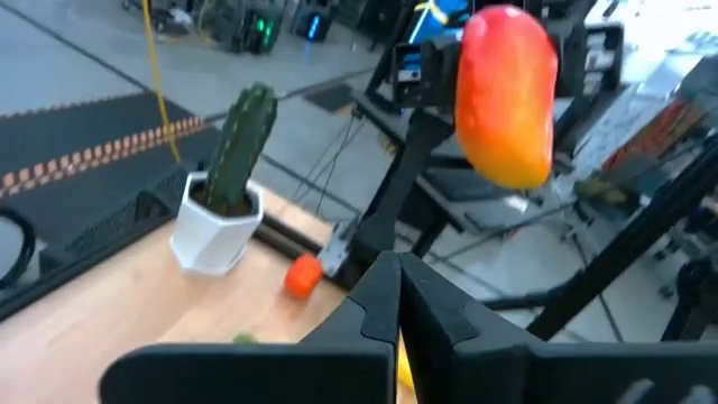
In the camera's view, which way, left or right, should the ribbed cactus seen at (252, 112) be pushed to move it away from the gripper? left
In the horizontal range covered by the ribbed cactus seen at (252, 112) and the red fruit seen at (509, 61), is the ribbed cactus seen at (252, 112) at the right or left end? left
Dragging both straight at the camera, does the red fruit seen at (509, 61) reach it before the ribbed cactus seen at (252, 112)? yes
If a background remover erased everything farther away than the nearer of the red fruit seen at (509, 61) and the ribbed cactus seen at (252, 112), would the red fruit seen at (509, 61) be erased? no
